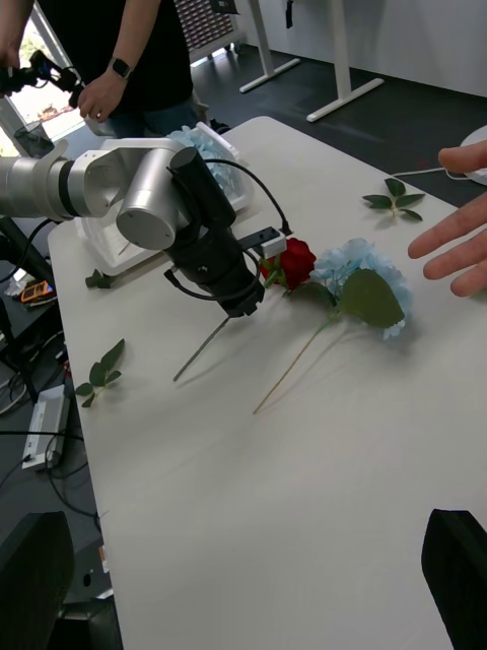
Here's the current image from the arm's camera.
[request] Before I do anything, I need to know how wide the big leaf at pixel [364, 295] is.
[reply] Approximately 85 millimetres
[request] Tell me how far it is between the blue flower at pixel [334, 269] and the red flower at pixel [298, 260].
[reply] Approximately 64 millimetres
